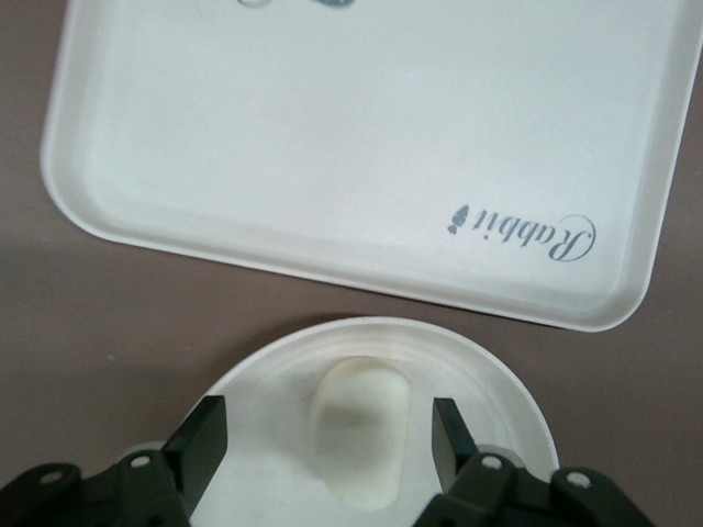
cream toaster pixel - cream toaster not found
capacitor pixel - capacitor not found
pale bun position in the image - x=357, y=430
